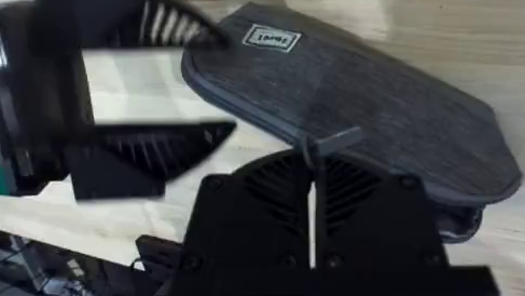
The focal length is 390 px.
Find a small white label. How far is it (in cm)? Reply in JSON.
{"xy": [271, 39], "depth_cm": 26.4}
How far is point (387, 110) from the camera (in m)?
0.234
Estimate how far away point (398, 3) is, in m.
0.272
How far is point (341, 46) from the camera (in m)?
0.267
